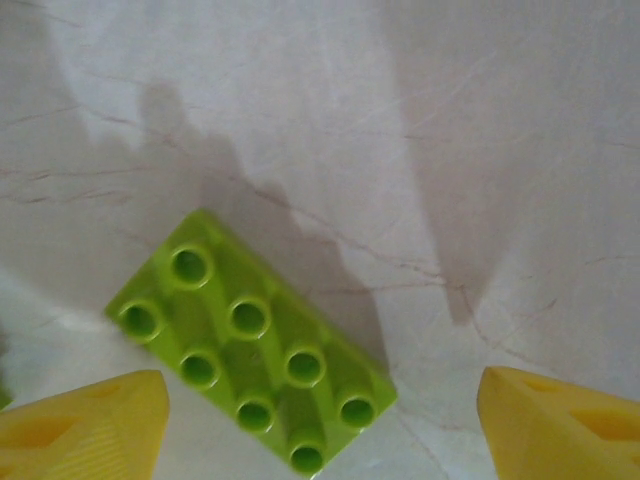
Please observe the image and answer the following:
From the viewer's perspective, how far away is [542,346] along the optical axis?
10.0 cm

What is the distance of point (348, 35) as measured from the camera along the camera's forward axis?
8.5 centimetres

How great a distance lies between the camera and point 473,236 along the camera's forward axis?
9.4 cm

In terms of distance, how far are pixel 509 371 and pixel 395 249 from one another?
0.036 meters

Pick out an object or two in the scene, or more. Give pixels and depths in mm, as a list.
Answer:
- table [451, 150]: 90 mm
- lime green two-by-four lego [255, 360]: 86 mm

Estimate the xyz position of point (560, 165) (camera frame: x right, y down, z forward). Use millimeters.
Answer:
(57, -18, 91)

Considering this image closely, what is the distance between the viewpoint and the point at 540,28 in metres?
0.086

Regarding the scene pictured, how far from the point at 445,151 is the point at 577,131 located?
3.1 cm

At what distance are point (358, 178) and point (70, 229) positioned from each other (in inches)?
2.69

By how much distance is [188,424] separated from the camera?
101 millimetres

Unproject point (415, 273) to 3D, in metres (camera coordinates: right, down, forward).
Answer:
(0.024, 0.008, 0.095)

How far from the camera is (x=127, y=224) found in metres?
0.091

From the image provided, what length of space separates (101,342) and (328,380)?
0.187 feet

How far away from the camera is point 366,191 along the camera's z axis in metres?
0.091

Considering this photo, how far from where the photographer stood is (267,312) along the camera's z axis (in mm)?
82
